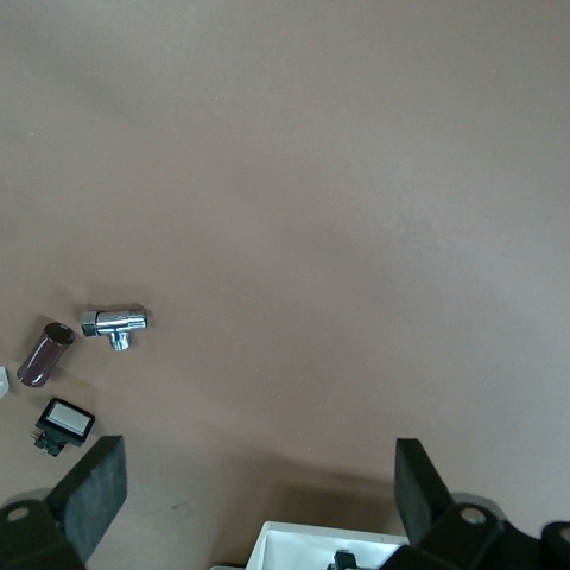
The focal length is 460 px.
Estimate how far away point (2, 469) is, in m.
0.52
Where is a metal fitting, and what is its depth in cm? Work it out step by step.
Location: (114, 323)
Edges: (82, 332), (137, 329)
Size in pixels = sqrt((137 - 82)^2 + (332 - 329)^2) = 55 px
Real size: about 5.0 cm
Depth = focal length * real size / size in pixels = 460 * 5.0 / 55 = 41.8 cm
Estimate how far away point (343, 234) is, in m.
0.44
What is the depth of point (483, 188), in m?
0.43
